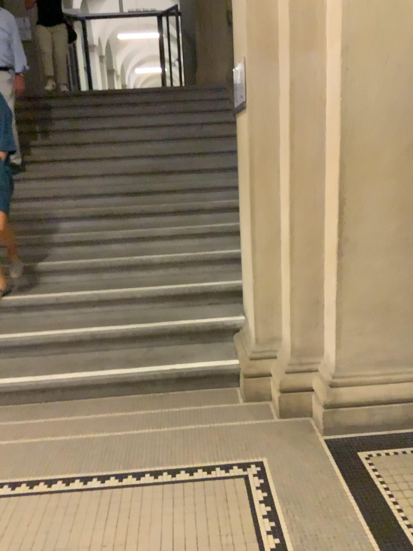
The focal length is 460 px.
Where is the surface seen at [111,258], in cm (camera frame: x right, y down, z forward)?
(-74, -9, 364)

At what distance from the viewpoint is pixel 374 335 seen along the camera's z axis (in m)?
2.27

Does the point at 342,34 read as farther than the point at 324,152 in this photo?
No

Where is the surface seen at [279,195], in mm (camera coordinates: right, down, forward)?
(380, -377, 2379)

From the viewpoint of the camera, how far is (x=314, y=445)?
222 centimetres

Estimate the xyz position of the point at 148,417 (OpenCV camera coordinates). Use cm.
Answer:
(-31, 81, 252)

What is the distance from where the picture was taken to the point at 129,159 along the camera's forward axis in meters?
4.75

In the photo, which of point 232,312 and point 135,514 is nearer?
point 135,514

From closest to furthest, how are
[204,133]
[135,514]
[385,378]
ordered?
[135,514], [385,378], [204,133]

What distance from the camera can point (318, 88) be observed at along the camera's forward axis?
2.14 m

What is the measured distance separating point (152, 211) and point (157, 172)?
63 centimetres

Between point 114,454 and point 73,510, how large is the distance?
0.36 meters

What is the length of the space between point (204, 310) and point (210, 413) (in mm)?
825

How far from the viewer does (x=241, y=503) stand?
187cm

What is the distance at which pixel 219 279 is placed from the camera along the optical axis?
3.42 meters

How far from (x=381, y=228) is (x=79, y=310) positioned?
206cm

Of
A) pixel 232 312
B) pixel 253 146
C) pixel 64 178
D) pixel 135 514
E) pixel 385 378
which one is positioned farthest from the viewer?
pixel 64 178

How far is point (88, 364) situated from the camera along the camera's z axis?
2.85 m

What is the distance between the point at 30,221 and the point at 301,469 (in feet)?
10.0

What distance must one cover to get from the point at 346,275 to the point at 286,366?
0.64 metres

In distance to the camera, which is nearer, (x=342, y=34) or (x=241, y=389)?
(x=342, y=34)

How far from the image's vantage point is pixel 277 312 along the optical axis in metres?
2.59

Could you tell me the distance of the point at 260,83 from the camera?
230 cm
